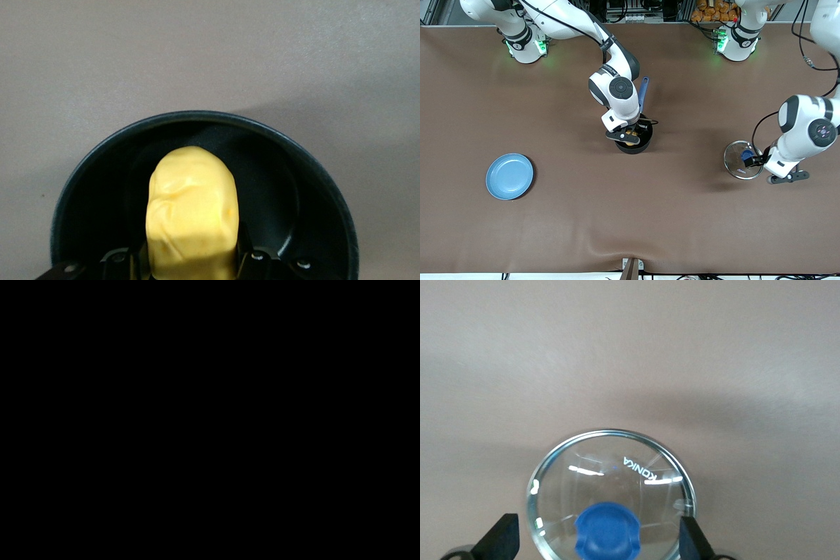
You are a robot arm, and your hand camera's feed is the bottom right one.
Prompt: How long is a straight line from the fingertips to the knob seen at column 605, row 534?
Response: 71mm

Prompt: what in-plane offset gets the end effector aligned with the lid seen at column 622, row 468 in the wrist cam view
Response: Right by 15mm, then up by 13mm

Prompt: Would the gripper still be short of the lid seen at column 622, row 468 after advancing 80mm in the direction it points? True or false?
Response: True

